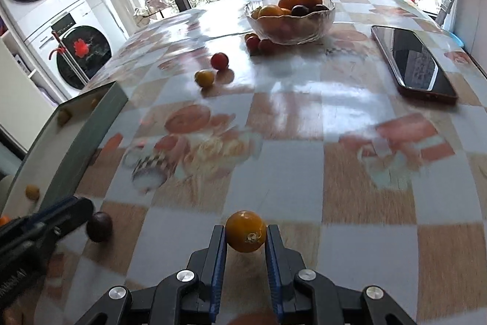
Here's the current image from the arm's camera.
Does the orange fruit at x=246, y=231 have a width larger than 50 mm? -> No.
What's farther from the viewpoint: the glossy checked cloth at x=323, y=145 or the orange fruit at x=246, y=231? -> The glossy checked cloth is deeper.
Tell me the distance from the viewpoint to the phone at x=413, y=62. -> I'd say 176 mm.
